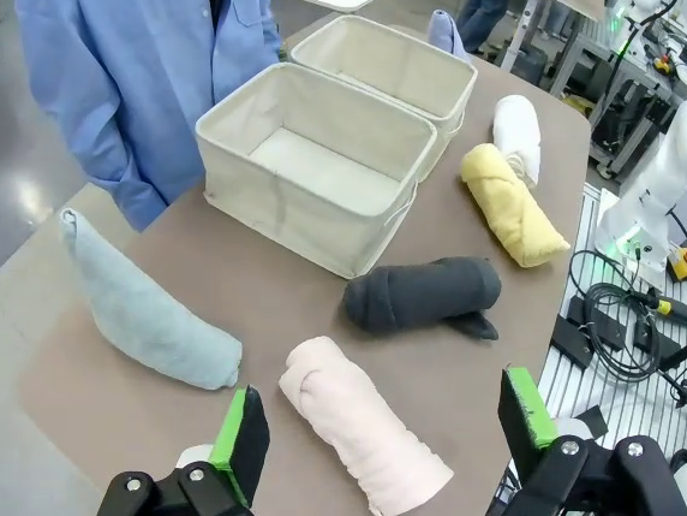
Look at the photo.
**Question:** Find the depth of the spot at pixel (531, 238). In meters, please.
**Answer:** 0.603 meters.

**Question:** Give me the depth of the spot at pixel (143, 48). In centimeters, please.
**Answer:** 56.7 centimeters.

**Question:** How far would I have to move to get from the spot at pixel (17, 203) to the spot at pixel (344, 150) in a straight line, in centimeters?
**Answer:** 174.9 centimeters.

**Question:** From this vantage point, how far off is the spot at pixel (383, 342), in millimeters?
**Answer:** 558 millimeters.

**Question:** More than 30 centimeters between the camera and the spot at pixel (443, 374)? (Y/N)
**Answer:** Y.

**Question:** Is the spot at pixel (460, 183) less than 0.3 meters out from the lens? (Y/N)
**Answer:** N.

